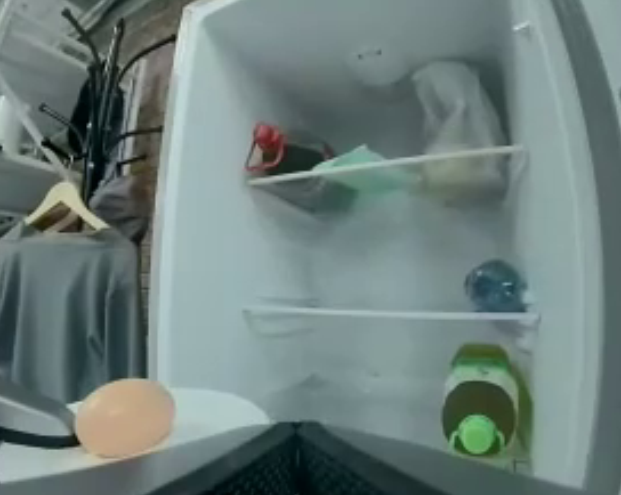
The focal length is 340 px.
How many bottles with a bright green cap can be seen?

There is one bottle with a bright green cap.

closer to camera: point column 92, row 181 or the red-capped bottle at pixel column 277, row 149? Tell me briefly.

It's the red-capped bottle at pixel column 277, row 149.

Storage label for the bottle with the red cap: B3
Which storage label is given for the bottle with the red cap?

The storage label given is B3.

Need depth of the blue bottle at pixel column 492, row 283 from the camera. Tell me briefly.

Around 0.449 m.

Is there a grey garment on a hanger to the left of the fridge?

Yes, a grey garment hangs there.

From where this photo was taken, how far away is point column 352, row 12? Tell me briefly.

Around 0.435 m.

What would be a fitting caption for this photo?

Open fridge beside hanging clothes

